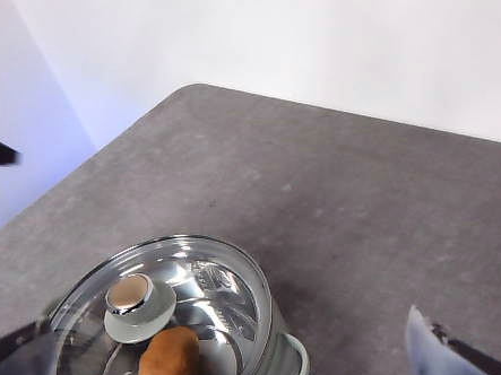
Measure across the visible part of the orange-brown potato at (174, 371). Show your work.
Physical span ≈ 5.6 cm
Opposite edges: (140, 367), (197, 374)
Span in the image = sqrt((197 - 140)^2 + (374 - 367)^2) = 57 px
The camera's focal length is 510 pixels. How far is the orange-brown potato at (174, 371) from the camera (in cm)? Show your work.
Distance = focal length * physical span / span in the image = 510 * 5.6 / 57 = 50.1 cm
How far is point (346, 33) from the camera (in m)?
0.776
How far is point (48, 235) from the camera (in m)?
0.875
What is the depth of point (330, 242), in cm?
68.5
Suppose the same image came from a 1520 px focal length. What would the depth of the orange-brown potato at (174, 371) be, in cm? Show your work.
Distance = focal length * physical span / span in the image = 1520 * 5.6 / 57 = 149.3 cm
